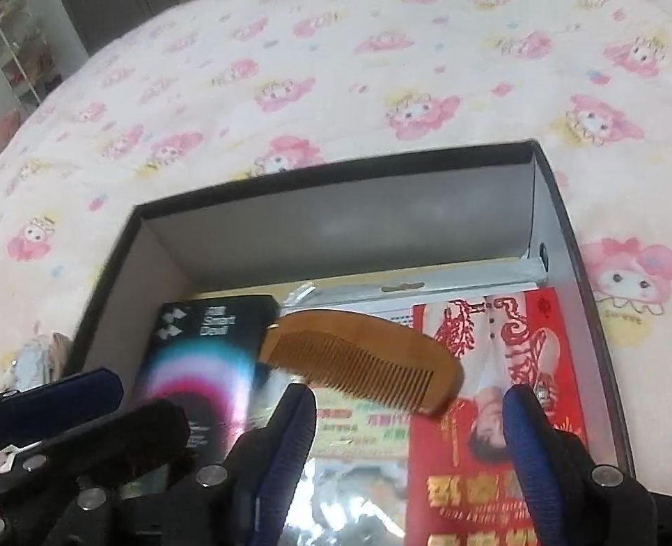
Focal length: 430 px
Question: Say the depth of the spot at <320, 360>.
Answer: ~25.1cm

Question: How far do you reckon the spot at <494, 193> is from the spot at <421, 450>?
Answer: ~16.6cm

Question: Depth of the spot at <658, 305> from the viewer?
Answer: ~23.0cm

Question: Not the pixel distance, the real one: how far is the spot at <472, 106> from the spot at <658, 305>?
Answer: ~28.6cm

